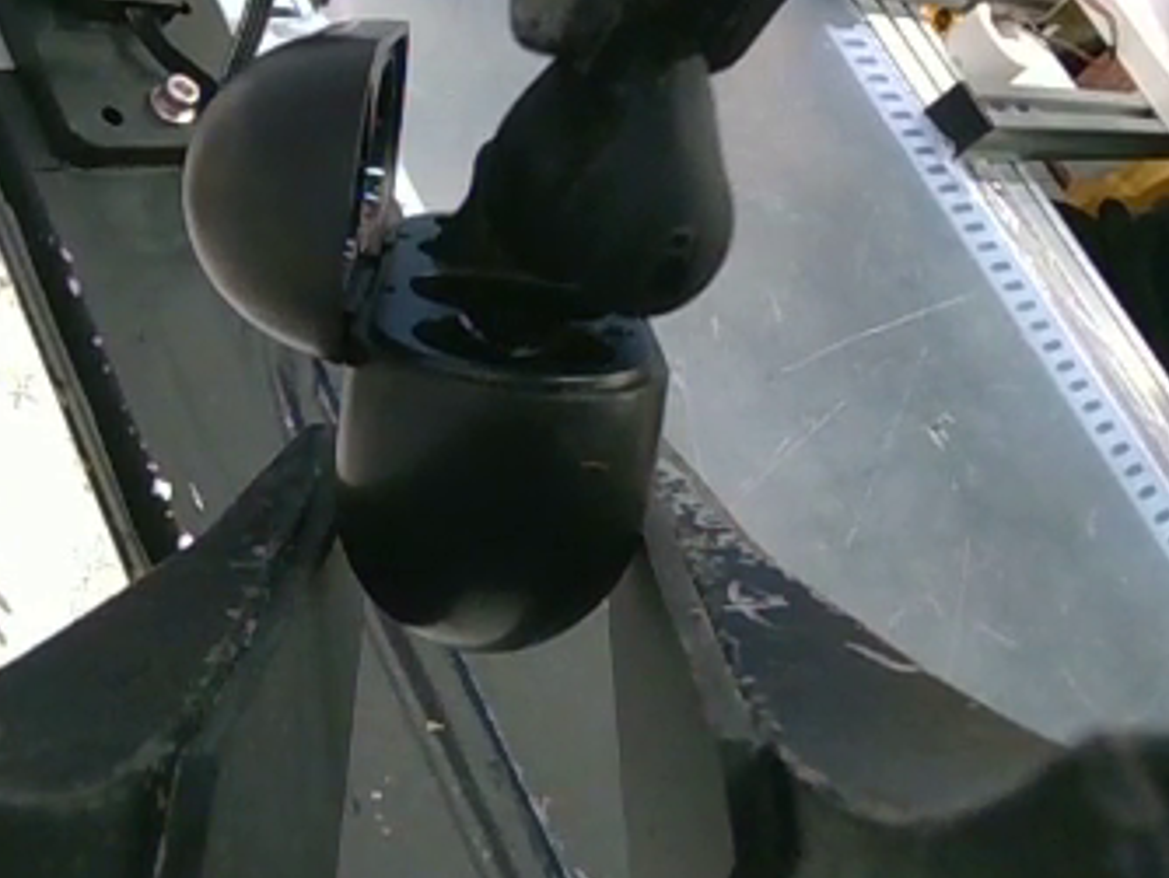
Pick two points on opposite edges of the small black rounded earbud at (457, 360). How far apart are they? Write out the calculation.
Actual size ≈ 4.6 cm
Edges: (298, 41), (584, 613)
Apparent size = √((584 − 298)² + (613 − 41)²) = 640 px
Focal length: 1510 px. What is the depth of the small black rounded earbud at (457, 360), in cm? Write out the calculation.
Depth = focal length × actual size / apparent size = 1510 × 4.6 / 640 = 10.9 cm
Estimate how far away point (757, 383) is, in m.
0.531
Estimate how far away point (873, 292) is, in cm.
62.2
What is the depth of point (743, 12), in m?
0.107
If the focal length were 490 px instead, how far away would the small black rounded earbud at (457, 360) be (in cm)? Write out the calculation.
Depth = focal length × actual size / apparent size = 490 × 4.6 / 640 = 3.5 cm
